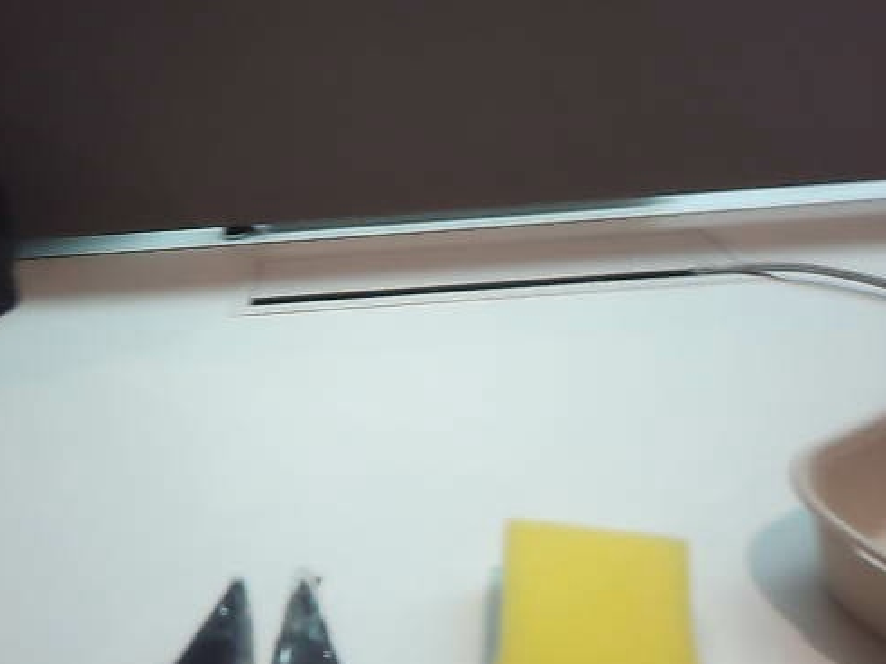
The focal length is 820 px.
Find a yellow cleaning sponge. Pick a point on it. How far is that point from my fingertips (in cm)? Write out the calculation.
Where the fingertips would meet: pixel (272, 617), depth ≈ 9.5 cm
Yellow cleaning sponge: pixel (596, 646), depth ≈ 27.1 cm
Ahead = object depth − fingertip depth = 27.1 − 9.5 = 17.6 cm
Right of the fingertips ≈ 8.9 cm
Down from the fingertips ≈ 8.0 cm
Total distance = √(ahead² + right² + down²) = √(17.6² + 8.9² + 8.0²) = 21.3 cm
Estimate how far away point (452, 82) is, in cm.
66.9
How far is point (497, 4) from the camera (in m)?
0.64
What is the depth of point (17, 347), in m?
0.58
